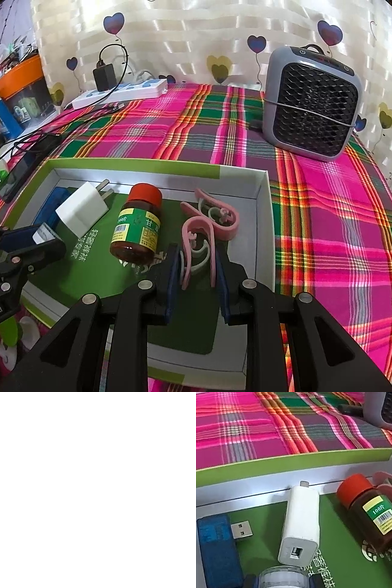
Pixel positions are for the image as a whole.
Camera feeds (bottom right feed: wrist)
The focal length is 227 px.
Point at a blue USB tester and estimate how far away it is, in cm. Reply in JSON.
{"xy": [218, 552], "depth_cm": 12.7}
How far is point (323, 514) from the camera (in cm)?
17.0
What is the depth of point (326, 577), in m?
0.139
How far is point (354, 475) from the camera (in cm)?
15.9
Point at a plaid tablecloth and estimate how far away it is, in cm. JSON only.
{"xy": [227, 431], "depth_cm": 23.0}
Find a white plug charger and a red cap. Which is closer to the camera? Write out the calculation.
White plug charger: at (300, 527), depth: about 12.1 cm
Red cap: at (353, 489), depth: about 15.5 cm
Compare the depths: 12.1 < 15.5
Answer: white plug charger
